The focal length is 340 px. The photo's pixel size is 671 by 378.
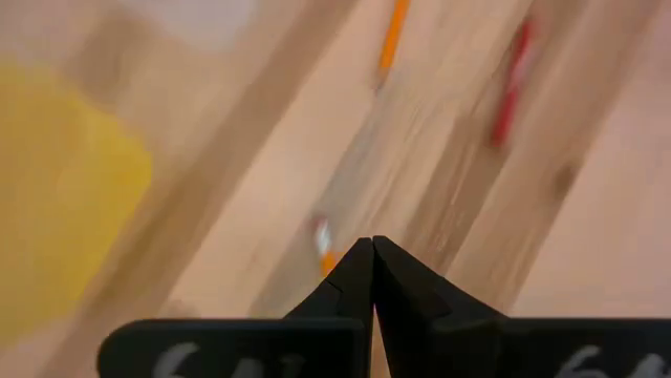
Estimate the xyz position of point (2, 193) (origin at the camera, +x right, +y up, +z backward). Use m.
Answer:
(-0.191, -0.001, -0.191)

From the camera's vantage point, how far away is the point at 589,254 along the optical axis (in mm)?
204

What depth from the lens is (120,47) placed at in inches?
7.99

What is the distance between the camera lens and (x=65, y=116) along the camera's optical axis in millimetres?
197

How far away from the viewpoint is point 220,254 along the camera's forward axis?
0.638 feet

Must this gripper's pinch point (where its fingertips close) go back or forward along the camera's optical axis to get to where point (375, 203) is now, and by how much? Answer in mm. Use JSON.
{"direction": "forward", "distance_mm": 92}

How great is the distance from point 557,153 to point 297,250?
0.170m

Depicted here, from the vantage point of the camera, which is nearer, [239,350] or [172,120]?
[239,350]

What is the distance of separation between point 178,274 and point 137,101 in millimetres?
105

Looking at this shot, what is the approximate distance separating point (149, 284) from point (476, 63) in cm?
23.6

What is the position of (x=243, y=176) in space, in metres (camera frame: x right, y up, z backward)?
(-0.056, 0.009, -0.199)

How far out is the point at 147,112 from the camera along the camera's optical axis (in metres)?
0.200

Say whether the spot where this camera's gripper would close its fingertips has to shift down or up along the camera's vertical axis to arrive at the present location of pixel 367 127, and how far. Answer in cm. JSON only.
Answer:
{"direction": "up", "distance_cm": 5.8}

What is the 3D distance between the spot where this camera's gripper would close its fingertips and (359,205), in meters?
0.092

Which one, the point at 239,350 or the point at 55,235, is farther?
the point at 55,235

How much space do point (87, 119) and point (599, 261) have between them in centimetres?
31.6

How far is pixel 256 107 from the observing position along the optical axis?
20.4cm

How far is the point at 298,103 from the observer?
205mm

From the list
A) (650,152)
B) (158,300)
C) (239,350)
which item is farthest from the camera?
(650,152)

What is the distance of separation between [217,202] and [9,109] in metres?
0.132

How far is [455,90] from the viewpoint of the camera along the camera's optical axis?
21.1cm

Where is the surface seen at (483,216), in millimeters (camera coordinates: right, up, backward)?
(87, -15, -203)

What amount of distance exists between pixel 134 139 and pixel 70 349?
121 millimetres

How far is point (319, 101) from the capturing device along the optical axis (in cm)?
20.6

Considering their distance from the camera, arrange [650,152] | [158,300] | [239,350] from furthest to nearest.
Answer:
1. [650,152]
2. [158,300]
3. [239,350]

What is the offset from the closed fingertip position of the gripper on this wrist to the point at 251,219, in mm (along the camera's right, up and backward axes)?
(-61, 3, -88)

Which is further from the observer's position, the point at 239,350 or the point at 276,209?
the point at 276,209
